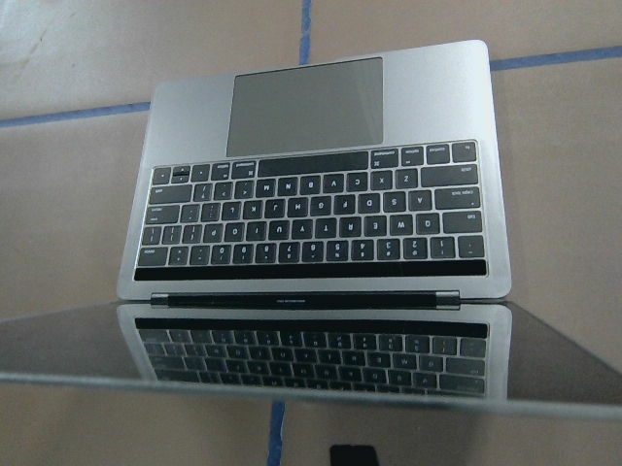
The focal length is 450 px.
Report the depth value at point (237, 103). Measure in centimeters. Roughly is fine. I'd say 41 cm.
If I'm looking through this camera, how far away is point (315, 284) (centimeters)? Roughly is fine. I'd estimate 33 cm.
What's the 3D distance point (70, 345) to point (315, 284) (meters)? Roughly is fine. roughly 0.18 m
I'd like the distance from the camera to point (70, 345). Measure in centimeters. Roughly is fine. The camera is 20 cm from point (70, 345).
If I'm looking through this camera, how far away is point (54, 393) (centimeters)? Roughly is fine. I'd estimate 37 cm.
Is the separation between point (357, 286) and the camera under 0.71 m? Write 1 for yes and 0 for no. 1
